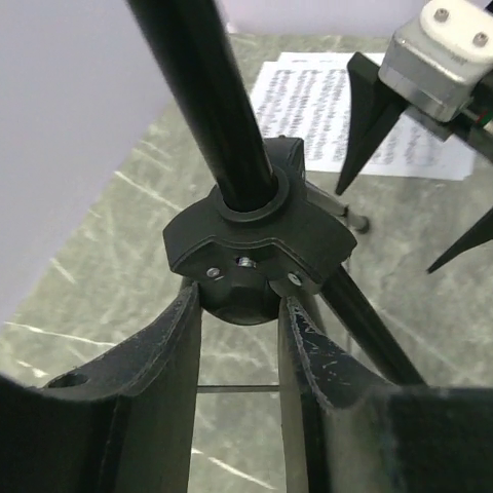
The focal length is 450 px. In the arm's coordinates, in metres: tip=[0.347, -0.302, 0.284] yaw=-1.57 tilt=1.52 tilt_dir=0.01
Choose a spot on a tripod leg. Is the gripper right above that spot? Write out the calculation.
Tripod leg: at (344, 298)
Going straight down, the gripper lands at: (242, 301)
Gap right in the picture ≈ 0.032 m
Gap up in the picture ≈ 0.004 m
Picture right, in the arm's axes = (cos(yaw), sin(yaw)) = (cos(-1.57), sin(-1.57)) = (0.001, -1.000)
Picture up, in the arm's axes = (-sin(yaw), cos(yaw)) = (1.000, 0.001)
Move = gap right × picture right + gap up × picture up = 0.032 × (0.001, -1.000) + 0.004 × (1.000, 0.001) = (0.004, -0.032) m
Target = tip + move = (0.347, -0.302) + (0.004, -0.032) = (0.351, -0.334) m
Distance to move = √(0.004² + (-0.032)²) = 0.032 m
Lined up (within 0.02 m)? 0.032 ≥ 0.02, so no
